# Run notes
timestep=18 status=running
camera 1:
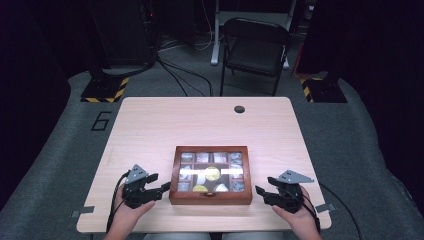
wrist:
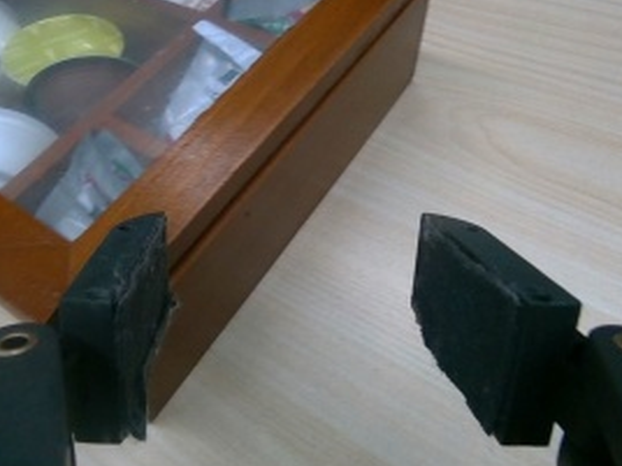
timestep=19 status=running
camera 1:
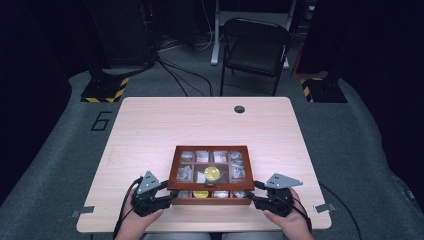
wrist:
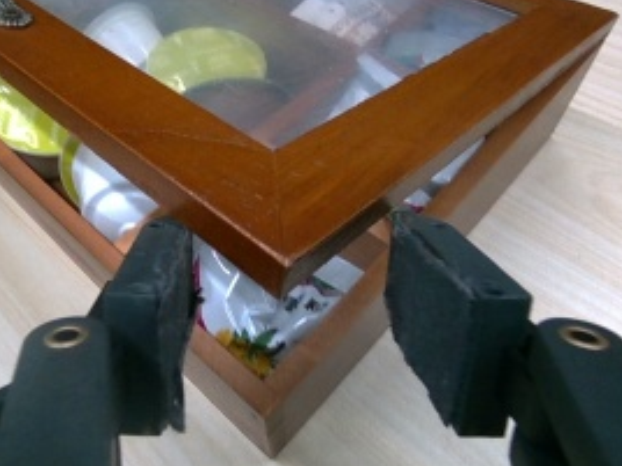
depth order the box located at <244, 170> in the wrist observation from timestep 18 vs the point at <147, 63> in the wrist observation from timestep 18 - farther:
point at <147, 63> in the wrist observation from timestep 18
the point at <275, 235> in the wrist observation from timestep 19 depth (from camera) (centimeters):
8.3
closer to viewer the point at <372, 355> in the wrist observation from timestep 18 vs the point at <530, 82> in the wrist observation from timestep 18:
point at <372, 355> in the wrist observation from timestep 18
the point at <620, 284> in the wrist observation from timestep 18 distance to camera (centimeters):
18.9
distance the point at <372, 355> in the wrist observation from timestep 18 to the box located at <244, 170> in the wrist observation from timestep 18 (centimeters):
7.8
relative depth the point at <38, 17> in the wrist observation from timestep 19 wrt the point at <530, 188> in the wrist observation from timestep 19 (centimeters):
-9.1
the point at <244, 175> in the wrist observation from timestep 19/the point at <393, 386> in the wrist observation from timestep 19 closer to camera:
point at <244, 175> in the wrist observation from timestep 19
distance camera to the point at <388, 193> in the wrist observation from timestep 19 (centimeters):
9.5
